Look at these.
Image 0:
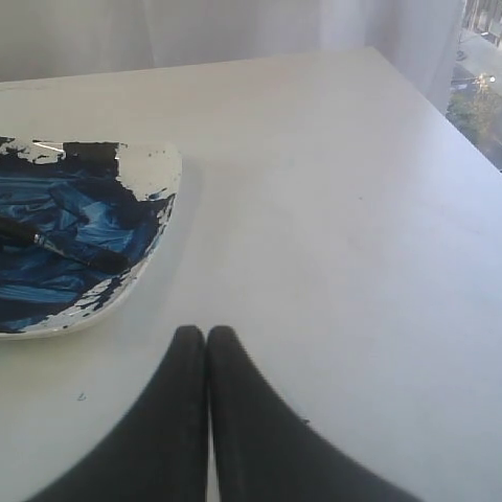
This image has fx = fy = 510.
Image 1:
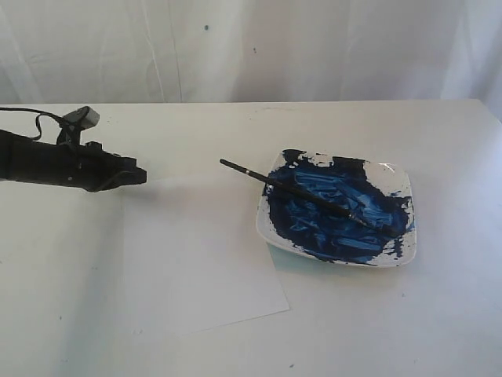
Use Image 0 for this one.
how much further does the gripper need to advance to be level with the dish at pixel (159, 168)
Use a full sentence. Along the tool axis, the dish at pixel (159, 168) sits beyond the tool tip by 344 mm.
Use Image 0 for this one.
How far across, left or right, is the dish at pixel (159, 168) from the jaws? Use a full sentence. I need to move sideways to line up with the dish at pixel (159, 168), and the move is 30 mm to the left.
